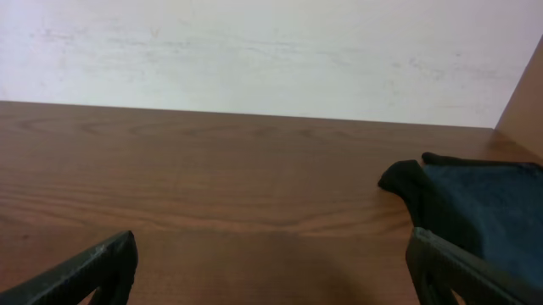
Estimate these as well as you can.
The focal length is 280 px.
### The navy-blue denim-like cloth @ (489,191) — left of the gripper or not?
nope

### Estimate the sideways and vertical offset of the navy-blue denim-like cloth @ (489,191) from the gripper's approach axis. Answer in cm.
right by 30.1, then down by 13.5

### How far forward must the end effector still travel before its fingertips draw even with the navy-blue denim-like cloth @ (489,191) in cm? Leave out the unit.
24.8

